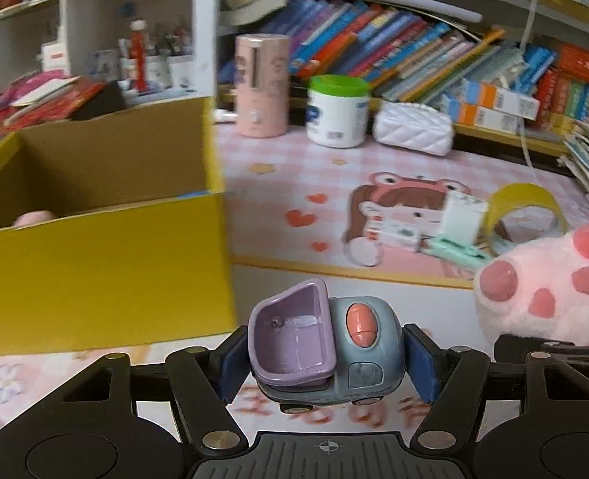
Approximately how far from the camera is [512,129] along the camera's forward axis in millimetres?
576

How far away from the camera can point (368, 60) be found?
0.62m

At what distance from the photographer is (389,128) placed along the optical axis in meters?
0.54

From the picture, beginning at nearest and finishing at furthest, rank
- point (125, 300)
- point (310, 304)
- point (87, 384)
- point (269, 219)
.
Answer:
point (87, 384) < point (310, 304) < point (125, 300) < point (269, 219)

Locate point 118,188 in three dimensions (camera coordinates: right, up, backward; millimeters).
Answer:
(-206, 58, -390)

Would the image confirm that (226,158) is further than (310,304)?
Yes

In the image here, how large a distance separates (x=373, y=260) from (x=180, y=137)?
240 millimetres

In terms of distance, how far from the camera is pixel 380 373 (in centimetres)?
11.5

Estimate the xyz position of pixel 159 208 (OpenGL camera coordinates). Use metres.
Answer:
(-0.074, 0.017, -0.192)

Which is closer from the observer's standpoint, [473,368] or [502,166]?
[473,368]

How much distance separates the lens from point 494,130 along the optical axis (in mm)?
582

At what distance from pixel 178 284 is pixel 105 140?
22.8cm

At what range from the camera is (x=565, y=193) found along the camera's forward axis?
495 mm

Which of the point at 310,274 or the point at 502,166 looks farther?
the point at 502,166

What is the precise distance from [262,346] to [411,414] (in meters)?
0.15

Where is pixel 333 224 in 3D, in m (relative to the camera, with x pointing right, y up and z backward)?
(0.041, 0.016, -0.387)

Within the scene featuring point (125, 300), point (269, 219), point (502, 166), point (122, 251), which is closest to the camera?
point (122, 251)

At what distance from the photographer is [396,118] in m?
0.53

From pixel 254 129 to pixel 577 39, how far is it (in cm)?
80.1

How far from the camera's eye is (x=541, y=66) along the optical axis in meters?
0.53

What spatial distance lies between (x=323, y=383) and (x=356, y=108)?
47.1cm

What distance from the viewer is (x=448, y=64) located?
1.910 feet

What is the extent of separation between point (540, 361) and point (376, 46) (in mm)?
657
